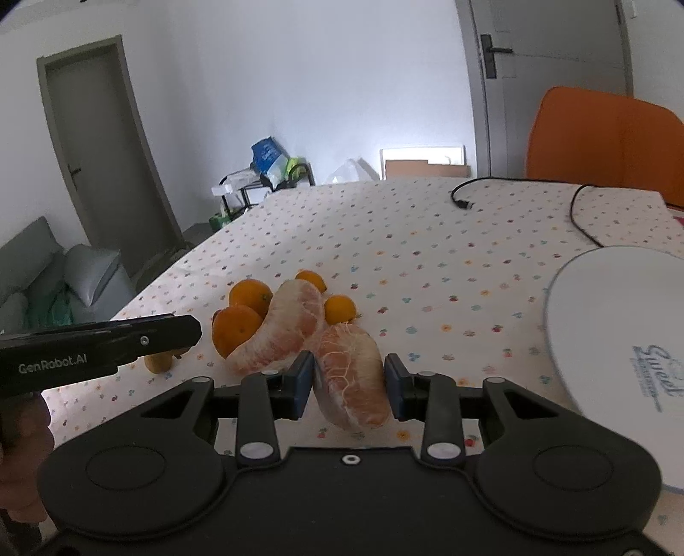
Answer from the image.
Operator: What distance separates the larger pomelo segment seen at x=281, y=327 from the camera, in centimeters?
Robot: 21.3
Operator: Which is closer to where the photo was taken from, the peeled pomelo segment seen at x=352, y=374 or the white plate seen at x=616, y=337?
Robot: peeled pomelo segment
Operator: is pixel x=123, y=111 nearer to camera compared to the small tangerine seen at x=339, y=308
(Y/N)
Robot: N.
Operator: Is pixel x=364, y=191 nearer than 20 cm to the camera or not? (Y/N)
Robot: N.
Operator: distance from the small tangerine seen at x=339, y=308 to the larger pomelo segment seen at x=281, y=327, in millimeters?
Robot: 45
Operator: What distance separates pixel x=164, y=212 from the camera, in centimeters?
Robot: 236.8
